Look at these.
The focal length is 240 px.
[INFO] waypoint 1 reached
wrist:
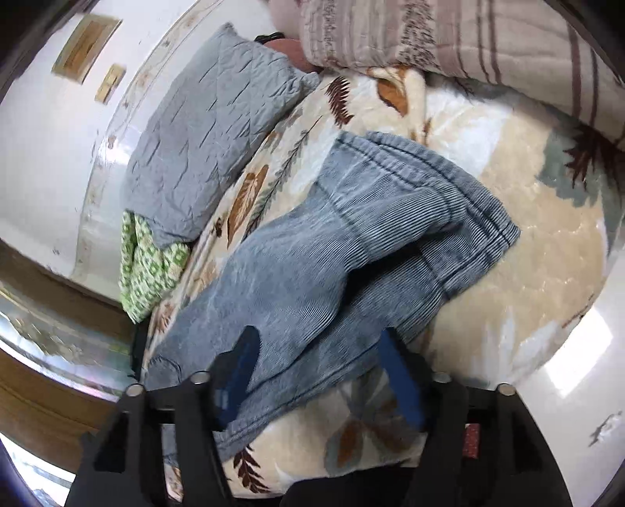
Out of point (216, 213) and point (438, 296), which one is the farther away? point (216, 213)
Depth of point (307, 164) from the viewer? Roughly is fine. 31 cm
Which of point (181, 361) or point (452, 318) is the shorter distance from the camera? point (452, 318)
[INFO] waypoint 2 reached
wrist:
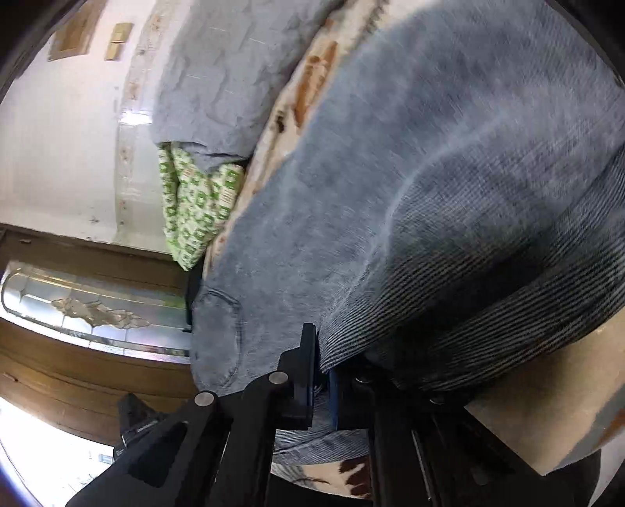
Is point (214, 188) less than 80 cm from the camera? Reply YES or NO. YES
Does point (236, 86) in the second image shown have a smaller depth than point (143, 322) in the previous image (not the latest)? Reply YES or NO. YES
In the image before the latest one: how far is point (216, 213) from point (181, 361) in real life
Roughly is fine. 42 cm
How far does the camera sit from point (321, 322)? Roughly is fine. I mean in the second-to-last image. 15 cm
